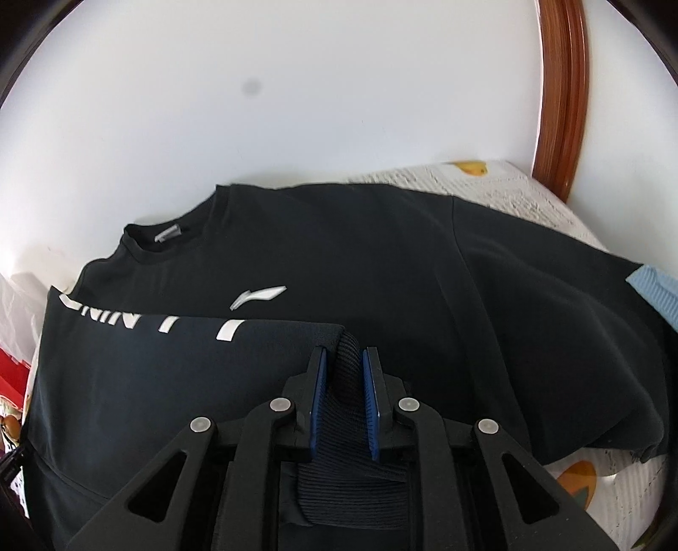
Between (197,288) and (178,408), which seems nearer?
(178,408)

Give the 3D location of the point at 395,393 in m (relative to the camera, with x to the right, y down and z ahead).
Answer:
(0.019, 0.037, 0.086)

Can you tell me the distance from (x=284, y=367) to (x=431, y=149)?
12.17 inches

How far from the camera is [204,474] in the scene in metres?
0.048

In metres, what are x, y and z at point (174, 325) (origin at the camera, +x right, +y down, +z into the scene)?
(-0.106, 0.024, 0.140)

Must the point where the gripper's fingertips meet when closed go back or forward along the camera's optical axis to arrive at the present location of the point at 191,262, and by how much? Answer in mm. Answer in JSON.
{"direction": "forward", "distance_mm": 96}

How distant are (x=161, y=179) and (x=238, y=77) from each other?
0.154 m

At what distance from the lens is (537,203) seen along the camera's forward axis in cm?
25.2

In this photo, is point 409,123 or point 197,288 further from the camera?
point 409,123

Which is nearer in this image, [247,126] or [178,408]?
[178,408]

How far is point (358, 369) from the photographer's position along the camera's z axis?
0.372ft

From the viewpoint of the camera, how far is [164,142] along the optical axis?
21.7cm

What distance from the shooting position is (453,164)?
0.316 meters

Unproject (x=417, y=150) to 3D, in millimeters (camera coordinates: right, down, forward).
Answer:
(94, -172, 288)

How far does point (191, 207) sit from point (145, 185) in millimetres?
74

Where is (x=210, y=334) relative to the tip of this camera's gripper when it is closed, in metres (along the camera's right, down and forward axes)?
(-0.075, -0.010, 0.003)

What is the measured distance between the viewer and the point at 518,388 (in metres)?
0.112

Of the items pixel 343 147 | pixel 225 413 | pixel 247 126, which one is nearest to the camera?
pixel 225 413

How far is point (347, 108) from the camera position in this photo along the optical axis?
241 millimetres

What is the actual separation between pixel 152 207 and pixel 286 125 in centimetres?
20.4

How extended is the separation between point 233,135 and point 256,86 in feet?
0.204

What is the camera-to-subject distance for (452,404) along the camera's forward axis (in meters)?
0.116

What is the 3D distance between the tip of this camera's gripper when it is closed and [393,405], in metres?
0.052

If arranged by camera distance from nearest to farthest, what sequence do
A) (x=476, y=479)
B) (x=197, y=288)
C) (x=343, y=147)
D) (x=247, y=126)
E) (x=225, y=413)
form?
(x=476, y=479)
(x=225, y=413)
(x=197, y=288)
(x=247, y=126)
(x=343, y=147)

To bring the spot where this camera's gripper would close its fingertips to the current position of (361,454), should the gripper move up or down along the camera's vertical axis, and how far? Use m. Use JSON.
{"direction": "down", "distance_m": 0.033}

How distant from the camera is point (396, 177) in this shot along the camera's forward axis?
30.5 centimetres
